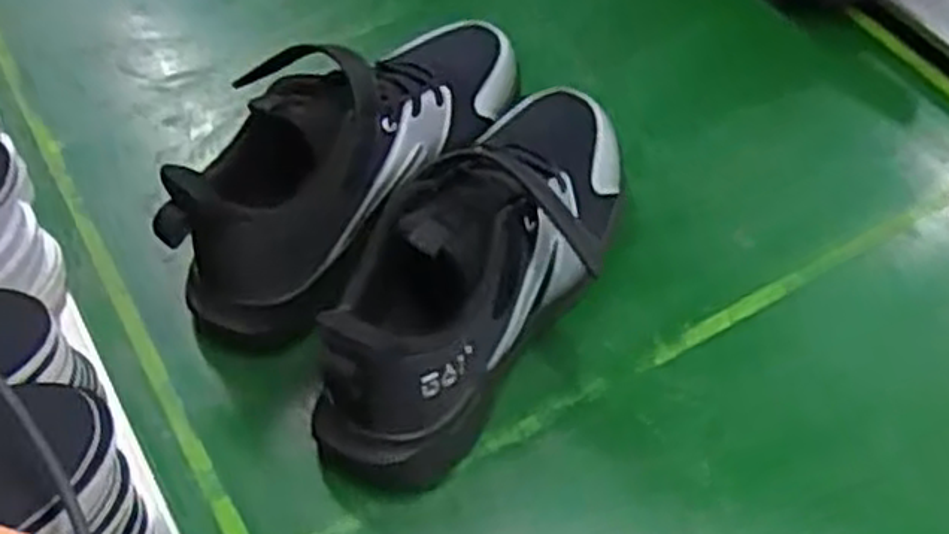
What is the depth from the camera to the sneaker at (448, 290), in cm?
53.9
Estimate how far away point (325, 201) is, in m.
0.532
